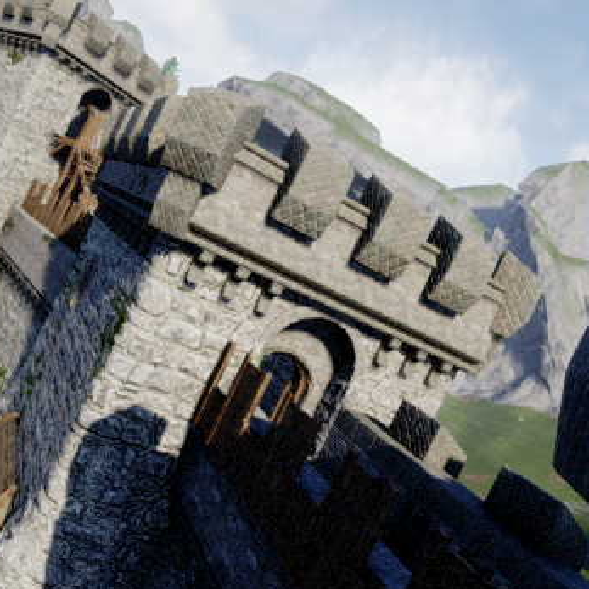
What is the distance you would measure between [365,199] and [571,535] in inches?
312

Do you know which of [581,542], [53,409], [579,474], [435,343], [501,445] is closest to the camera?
[579,474]

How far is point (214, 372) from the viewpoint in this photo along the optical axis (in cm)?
1338

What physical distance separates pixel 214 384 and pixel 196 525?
3.04 meters

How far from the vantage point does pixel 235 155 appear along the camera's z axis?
38.2 feet

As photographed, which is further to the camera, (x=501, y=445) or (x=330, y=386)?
(x=501, y=445)

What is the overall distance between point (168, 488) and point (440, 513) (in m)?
6.21

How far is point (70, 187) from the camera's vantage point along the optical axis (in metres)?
30.6

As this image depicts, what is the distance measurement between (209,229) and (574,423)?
912cm

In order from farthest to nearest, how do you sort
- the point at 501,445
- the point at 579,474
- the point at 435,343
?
the point at 501,445
the point at 435,343
the point at 579,474

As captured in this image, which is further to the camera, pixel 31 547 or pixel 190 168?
pixel 31 547

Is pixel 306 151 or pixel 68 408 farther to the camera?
pixel 68 408

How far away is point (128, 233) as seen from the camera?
1444cm

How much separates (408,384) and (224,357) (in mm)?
5911

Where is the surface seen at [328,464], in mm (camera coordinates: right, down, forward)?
(743, 4353, 15035)

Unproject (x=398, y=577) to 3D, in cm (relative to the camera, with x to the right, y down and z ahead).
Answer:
(137, 400, 858)

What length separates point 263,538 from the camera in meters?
10.3

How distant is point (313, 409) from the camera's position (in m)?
16.1

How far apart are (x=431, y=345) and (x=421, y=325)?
841 millimetres

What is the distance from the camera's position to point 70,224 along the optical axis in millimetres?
27215

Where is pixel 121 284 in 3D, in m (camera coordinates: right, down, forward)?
(-4.52, -0.27, 13.60)

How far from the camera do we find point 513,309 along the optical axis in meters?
16.6

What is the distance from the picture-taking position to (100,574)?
13266 mm
